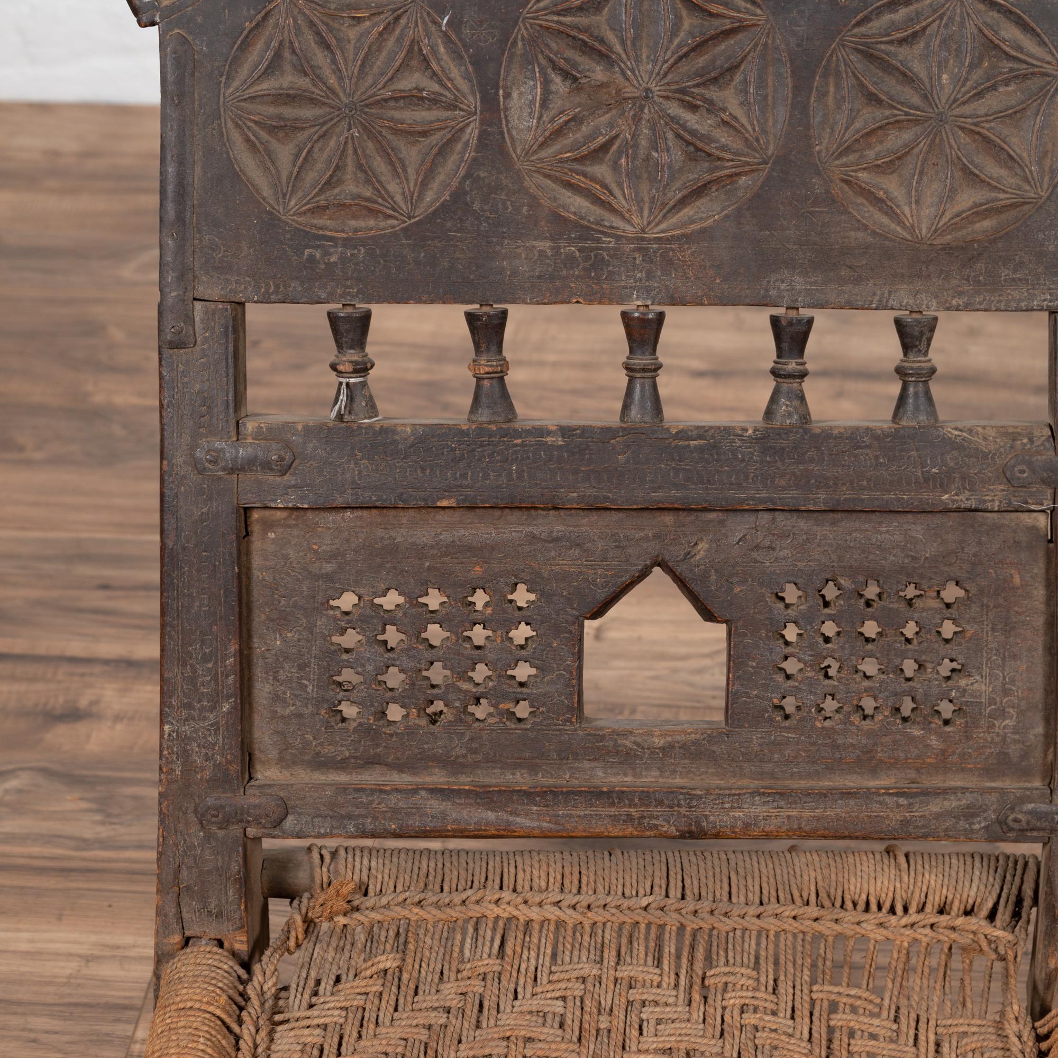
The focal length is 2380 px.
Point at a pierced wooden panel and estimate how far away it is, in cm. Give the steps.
Location: (528, 590)
Opposite edges: (255, 641), (1042, 647)
Size in pixels = √((1042 - 255)² + (647 - 641)²) = 787 px
Actual size ≈ 40.1 cm
Depth = focal length × actual size / size in pixels = 2380 × 40.1 / 787 = 121.3 cm
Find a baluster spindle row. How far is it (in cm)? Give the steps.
Location: (634, 367)
Opposite edges: (334, 362), (934, 372)
Size in pixels = √((934 - 334)² + (372 - 362)²) = 600 px
Actual size ≈ 30.0 cm
Depth = focal length × actual size / size in pixels = 2380 × 30.0 / 600 = 119.0 cm
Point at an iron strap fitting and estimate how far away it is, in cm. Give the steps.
Location: (244, 457)
Opposite edges: (194, 457), (296, 459)
Size in pixels = √((296 - 194)² + (459 - 457)²) = 102 px
Actual size ≈ 5.0 cm
Depth = focal length × actual size / size in pixels = 2380 × 5.0 / 102 = 116.7 cm
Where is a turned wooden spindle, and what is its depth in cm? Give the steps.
Location: (490, 365)
Opposite edges: (485, 305), (493, 421)
Size in pixels = √((493 - 485)² + (421 - 305)²) = 116 px
Actual size ≈ 5.8 cm
Depth = focal length × actual size / size in pixels = 2380 × 5.8 / 116 = 119.0 cm
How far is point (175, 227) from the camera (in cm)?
115.2
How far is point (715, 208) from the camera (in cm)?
115.7
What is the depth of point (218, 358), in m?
1.165
